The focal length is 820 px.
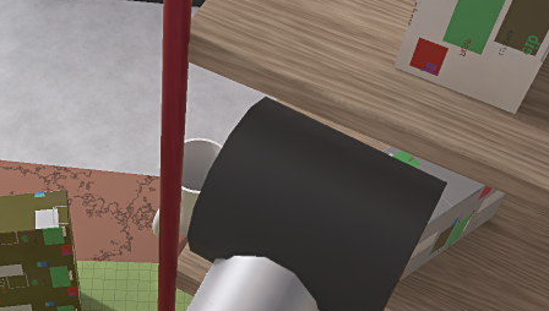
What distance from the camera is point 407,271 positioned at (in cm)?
61.0

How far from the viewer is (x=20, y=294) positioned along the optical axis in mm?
757

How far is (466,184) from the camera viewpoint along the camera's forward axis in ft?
1.906

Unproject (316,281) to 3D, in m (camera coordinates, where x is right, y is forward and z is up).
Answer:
(0.012, 0.235, -0.035)

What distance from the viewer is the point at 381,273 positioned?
8.99 inches

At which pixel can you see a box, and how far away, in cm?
[21,261], 71.2 cm

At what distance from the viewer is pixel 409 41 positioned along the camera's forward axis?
392mm

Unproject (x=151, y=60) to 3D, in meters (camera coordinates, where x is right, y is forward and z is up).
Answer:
(-0.296, 1.960, 0.229)

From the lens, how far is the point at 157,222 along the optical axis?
84.7 cm

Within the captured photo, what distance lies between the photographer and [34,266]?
0.723 m

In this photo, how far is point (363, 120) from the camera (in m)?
0.392
